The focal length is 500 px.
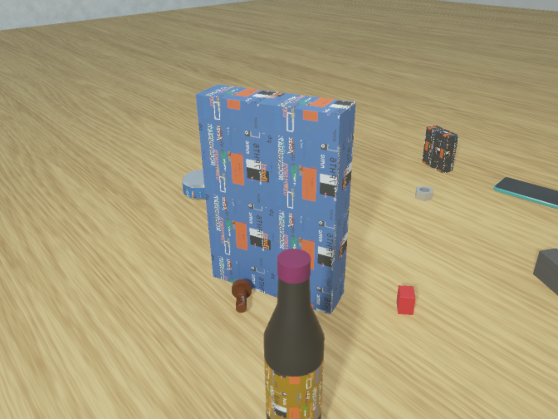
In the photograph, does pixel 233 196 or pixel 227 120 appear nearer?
pixel 227 120

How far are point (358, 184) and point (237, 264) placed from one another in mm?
428

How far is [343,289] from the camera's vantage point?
0.756m

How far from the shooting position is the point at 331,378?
623 millimetres

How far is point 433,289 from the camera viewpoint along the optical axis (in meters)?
0.774

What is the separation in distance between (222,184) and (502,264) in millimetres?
479

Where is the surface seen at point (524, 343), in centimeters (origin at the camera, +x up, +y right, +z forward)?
(-17.8, 32.5, 67.2)

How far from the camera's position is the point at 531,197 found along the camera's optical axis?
1.015 metres

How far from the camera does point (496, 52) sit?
2209mm

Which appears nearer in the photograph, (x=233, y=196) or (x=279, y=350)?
(x=279, y=350)

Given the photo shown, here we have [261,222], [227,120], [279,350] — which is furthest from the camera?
[261,222]

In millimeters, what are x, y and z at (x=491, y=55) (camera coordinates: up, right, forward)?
(660, 909, 2169)

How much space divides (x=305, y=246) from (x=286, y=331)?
236 mm

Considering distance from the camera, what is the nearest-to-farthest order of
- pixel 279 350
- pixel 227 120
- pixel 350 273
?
pixel 279 350
pixel 227 120
pixel 350 273

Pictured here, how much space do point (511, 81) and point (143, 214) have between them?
144.4 centimetres

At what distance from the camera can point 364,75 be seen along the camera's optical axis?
1.913 m

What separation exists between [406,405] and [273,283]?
0.836 feet

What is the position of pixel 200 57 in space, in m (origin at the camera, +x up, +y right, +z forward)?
(0.678, -0.352, 2.235)

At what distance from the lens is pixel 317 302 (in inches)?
28.53

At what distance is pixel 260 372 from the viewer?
63.3 centimetres

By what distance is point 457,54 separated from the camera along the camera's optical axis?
219.5cm

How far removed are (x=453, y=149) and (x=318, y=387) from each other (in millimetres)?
771
